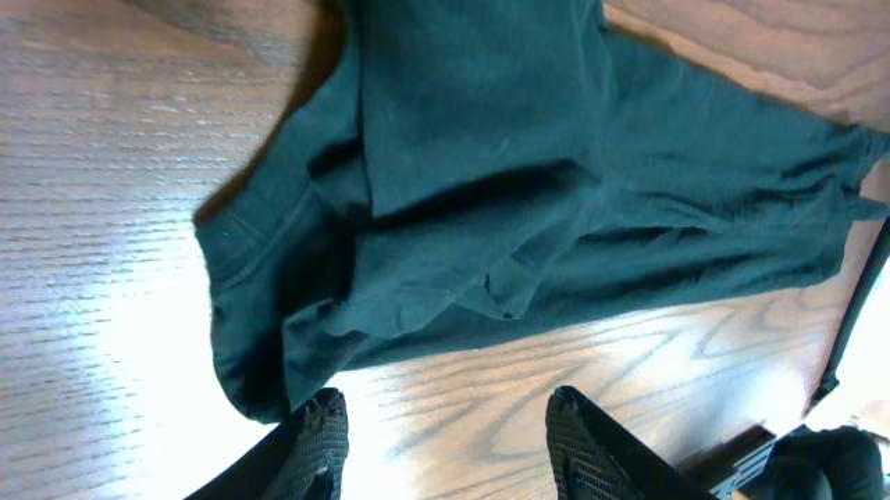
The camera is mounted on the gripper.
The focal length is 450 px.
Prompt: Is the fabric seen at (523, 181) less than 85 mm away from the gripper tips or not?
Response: No.

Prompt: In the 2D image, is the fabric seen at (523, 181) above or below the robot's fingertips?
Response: Above.

